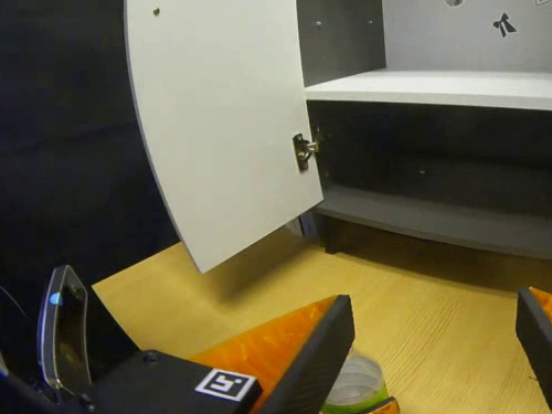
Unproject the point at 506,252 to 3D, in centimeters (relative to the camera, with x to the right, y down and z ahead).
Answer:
(30.1, 8.3, 40.2)

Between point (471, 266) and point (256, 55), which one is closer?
point (256, 55)

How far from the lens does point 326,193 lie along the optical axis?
0.631 meters

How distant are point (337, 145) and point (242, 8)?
0.316 m

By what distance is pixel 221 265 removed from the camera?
0.756m

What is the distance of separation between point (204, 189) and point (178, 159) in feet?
0.189

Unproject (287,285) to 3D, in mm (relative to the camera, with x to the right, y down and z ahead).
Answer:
(12, 161, 640)

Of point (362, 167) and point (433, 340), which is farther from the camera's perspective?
point (362, 167)

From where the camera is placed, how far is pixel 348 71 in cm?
56.1

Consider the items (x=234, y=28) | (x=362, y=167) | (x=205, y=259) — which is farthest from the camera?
(x=362, y=167)

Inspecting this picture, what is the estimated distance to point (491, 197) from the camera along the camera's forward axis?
48.8cm

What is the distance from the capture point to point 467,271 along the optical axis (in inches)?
20.07

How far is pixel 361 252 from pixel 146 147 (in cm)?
44.4

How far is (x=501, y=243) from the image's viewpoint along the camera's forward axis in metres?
0.404

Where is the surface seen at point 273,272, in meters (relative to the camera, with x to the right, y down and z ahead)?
(-0.013, 0.142, 0.685)

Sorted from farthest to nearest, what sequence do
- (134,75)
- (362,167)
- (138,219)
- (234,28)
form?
(138,219) > (362,167) > (234,28) > (134,75)

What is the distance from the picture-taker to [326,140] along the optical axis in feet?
1.900

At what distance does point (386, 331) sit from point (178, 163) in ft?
1.219

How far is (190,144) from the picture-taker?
0.415 m

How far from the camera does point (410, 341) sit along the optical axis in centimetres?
43.6

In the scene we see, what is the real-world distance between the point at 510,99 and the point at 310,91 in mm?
289

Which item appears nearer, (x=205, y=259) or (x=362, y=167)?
(x=205, y=259)

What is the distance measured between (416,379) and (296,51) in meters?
0.533
